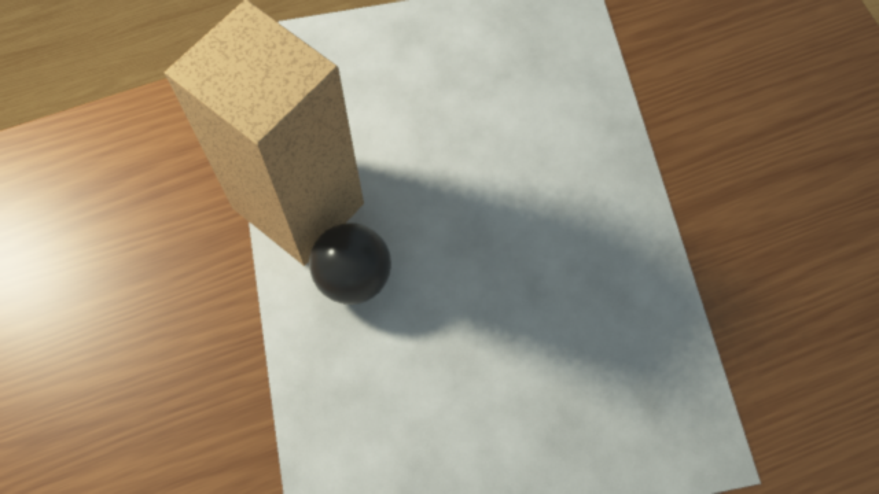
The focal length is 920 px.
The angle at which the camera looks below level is 67 deg.
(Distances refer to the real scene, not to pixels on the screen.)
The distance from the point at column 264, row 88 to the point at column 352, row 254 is 14 centimetres.
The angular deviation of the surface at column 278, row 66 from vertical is 90 deg.
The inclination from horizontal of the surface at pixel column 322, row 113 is 90 deg.
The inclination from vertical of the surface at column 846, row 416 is 90 deg.
